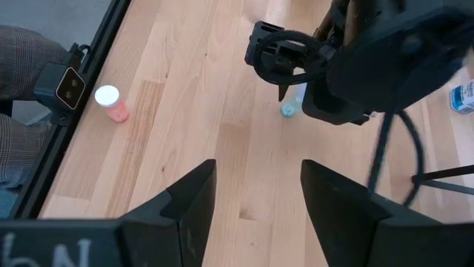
**Question:** The pinkish bottle — depth? Tell me briefly.
**Answer:** Maybe 28.1 centimeters.

**Question:** Lateral offset, tool tip to the pinkish bottle? Tell me briefly.
**Answer:** From here, 16.5 centimeters left.

